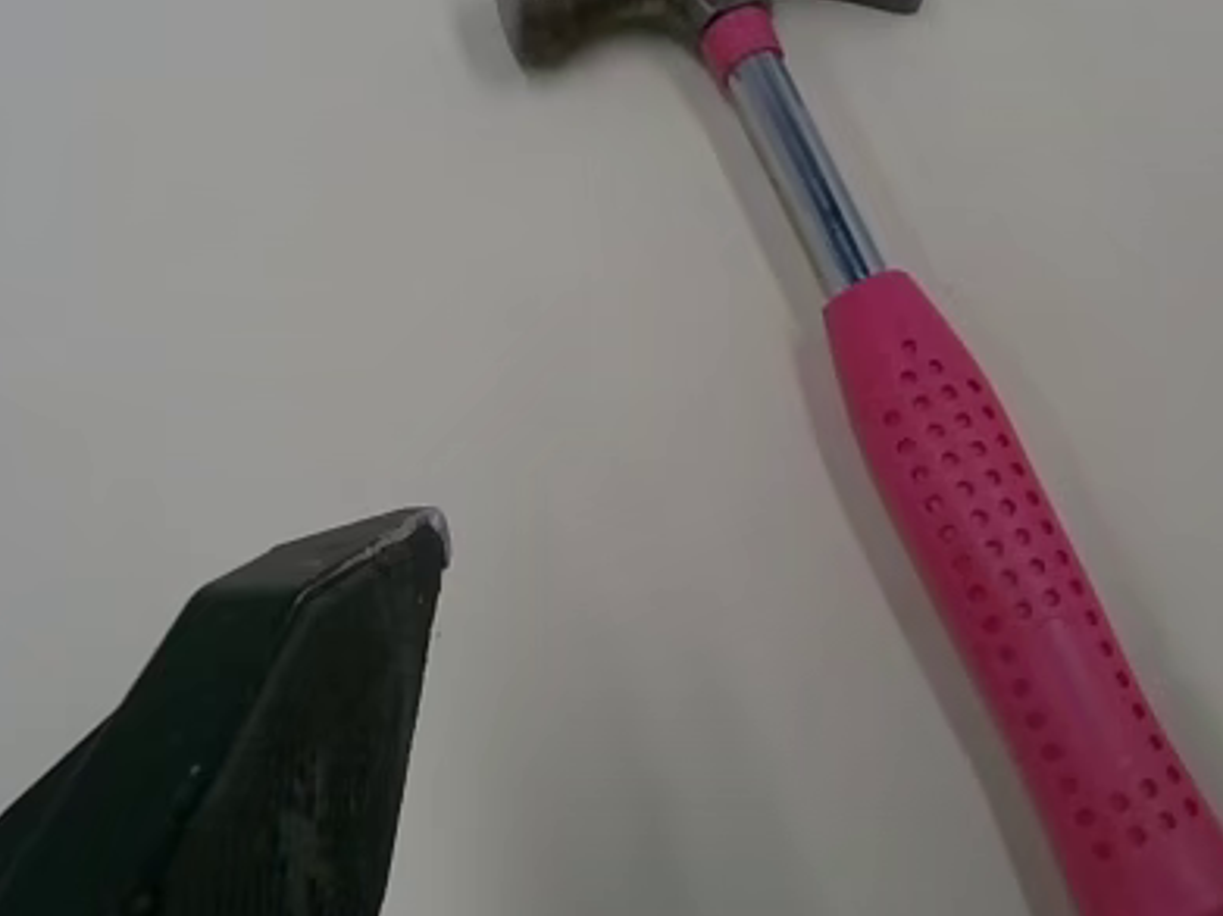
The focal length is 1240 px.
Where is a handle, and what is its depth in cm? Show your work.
Location: (1158, 880)
Opposite edges: (962, 647), (1088, 584)
Apparent span = sqrt((1088 - 962)^2 + (647 - 584)^2) = 141 px
Real span ≈ 2.0 cm
Distance = focal length * real span / apparent span = 1240 * 2.0 / 141 = 17.6 cm
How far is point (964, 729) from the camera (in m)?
0.18
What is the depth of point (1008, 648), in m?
0.17
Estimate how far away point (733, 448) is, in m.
0.19
